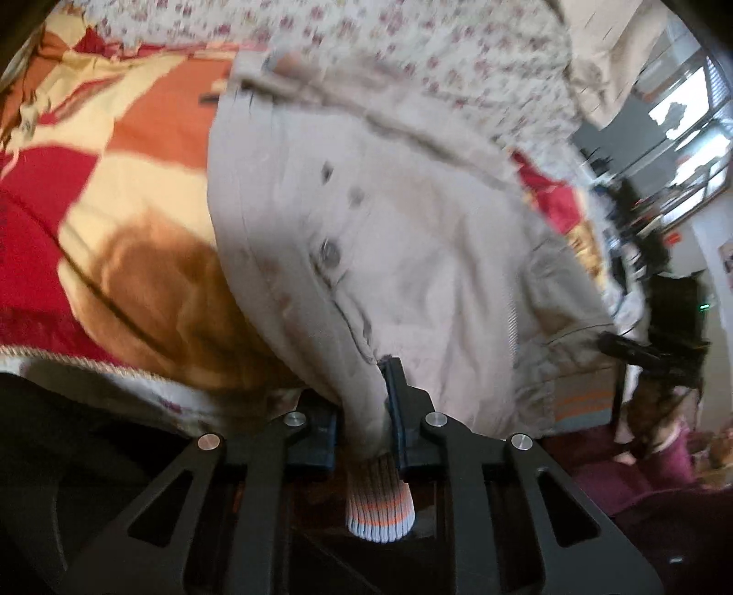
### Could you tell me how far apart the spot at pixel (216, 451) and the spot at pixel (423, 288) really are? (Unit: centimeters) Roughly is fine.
The 3D distance between the spot at pixel (216, 451) and the spot at pixel (423, 288) comes to 16 cm.

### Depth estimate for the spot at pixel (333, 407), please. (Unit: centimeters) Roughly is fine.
The spot at pixel (333, 407) is at a depth of 9 cm.

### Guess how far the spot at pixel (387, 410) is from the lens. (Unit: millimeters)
The camera is separated from the spot at pixel (387, 410) by 89 mm.

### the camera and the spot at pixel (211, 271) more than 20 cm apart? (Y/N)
N.

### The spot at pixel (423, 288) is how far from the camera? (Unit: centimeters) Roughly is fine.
From where the picture was taken, the spot at pixel (423, 288) is about 19 cm away.

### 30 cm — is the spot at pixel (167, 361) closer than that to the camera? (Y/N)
Y.

